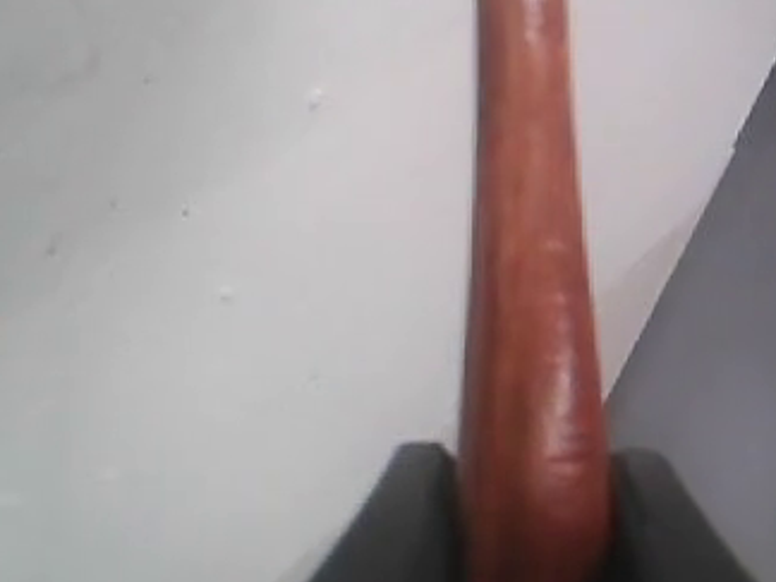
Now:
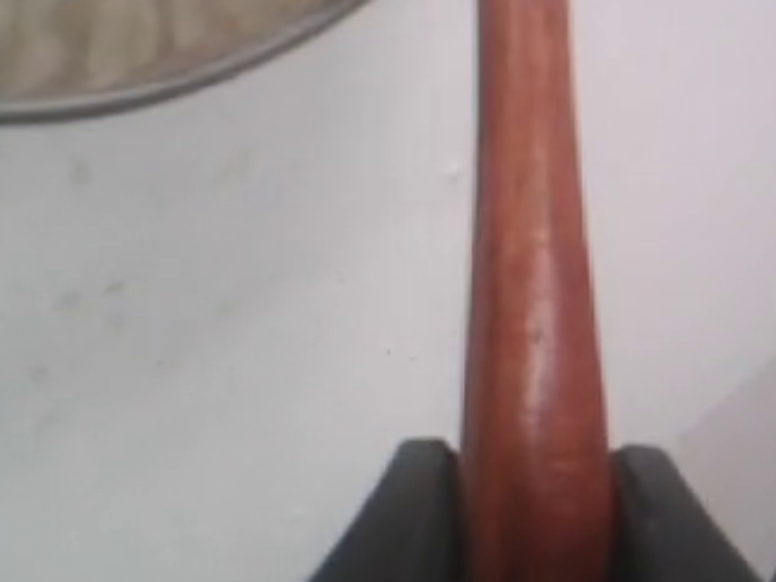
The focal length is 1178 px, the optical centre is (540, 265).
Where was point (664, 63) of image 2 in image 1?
hidden
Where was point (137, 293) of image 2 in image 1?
out of view
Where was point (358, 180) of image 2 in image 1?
[220, 99]
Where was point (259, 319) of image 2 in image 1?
[94, 251]
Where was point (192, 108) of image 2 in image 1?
out of view
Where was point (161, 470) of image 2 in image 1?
out of view
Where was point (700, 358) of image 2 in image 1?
hidden
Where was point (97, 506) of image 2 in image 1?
out of view
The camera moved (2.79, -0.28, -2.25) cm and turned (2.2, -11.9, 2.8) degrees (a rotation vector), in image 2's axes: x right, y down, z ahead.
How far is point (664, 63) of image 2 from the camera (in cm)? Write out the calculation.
In image 1: hidden, so can't triangulate
Estimated depth ≈ 35.7 cm
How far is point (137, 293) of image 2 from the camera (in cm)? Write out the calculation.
In image 1: out of view, so can't triangulate
Estimated depth ≈ 25.6 cm
